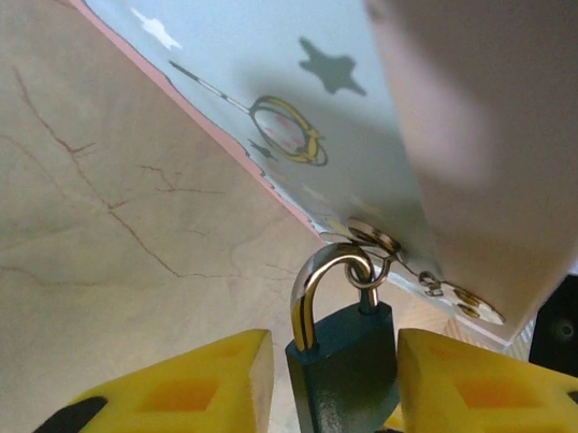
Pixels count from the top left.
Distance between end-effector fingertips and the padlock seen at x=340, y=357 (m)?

Approximately 0.010 m.

